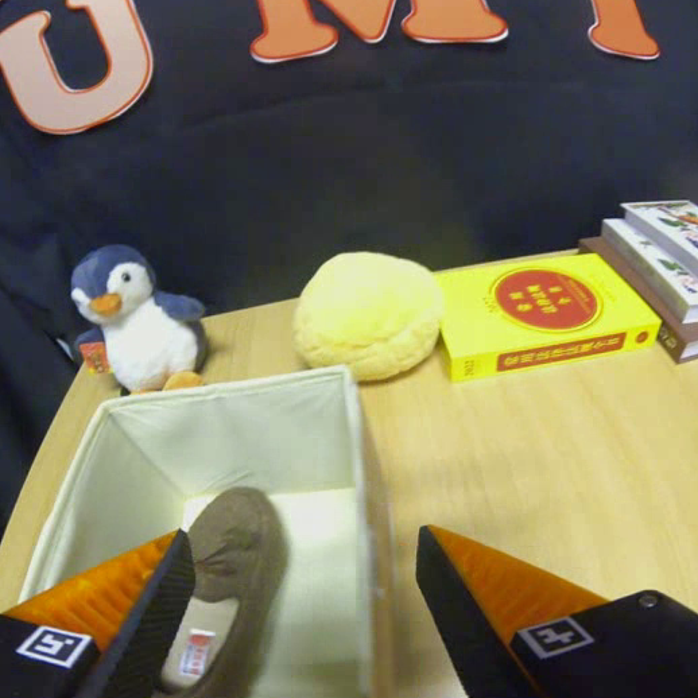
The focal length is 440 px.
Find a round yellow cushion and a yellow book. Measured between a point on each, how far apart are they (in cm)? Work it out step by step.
Round yellow cushion: at (365, 322), depth ~ 42.2 cm
Yellow book: at (539, 311), depth ~ 45.8 cm
Offset across the image ~ 21.3 cm
Depth offset = 45.8 - 42.2 = 3.6 cm
Distance = sqrt(offset across the image**2 + depth offset**2) = sqrt(21.3**2 + 3.6**2) = 21.6 cm
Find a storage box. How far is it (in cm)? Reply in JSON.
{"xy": [264, 433], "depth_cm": 32.3}
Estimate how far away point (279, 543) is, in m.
0.34
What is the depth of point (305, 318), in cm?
46.2
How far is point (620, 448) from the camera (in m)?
0.33
